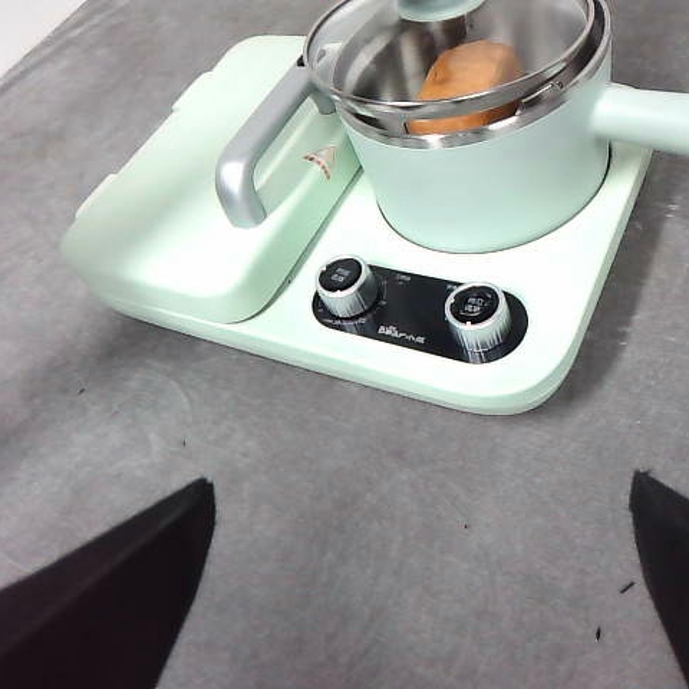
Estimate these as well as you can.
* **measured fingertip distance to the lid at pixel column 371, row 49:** 33.1 cm
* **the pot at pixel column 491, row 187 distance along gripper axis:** 25.0 cm
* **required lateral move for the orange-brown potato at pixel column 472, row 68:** right
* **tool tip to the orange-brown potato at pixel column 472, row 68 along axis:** 27.8 cm
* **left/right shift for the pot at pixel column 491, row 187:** right 3.7 cm
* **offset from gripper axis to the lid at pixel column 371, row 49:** left 3.0 cm, up 9.5 cm
